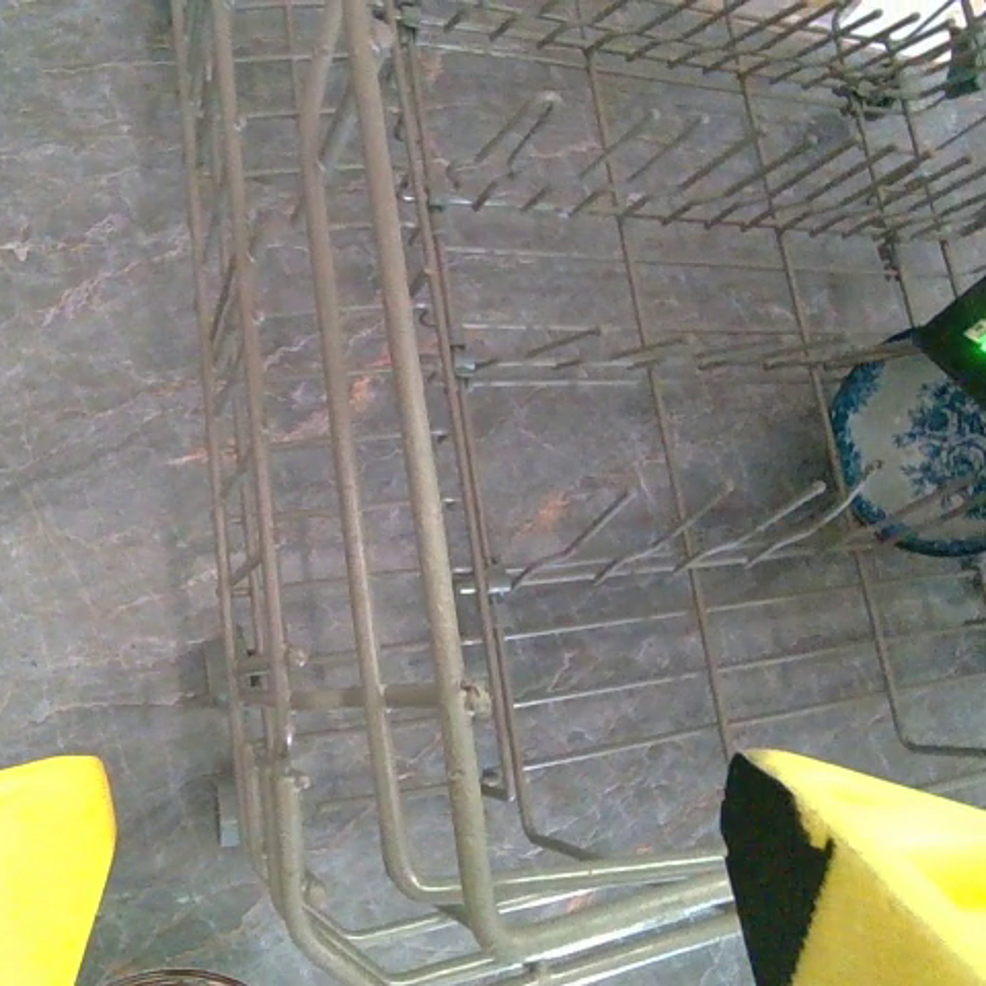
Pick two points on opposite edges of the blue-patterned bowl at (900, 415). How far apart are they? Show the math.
Real size: about 11.2 cm
Edge pixels: (898, 357), (945, 555)
Apparent size = sqrt((945 - 898)^2 + (555 - 357)^2) = 204 px
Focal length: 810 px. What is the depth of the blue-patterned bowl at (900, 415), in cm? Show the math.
Depth = focal length * real size / apparent size = 810 * 11.2 / 204 = 44.5 cm
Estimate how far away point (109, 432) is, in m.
0.348
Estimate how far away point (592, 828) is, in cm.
37.6
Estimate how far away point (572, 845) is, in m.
0.371
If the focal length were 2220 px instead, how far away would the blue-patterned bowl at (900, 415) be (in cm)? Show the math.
Depth = focal length * real size / apparent size = 2220 * 11.2 / 204 = 121.9 cm
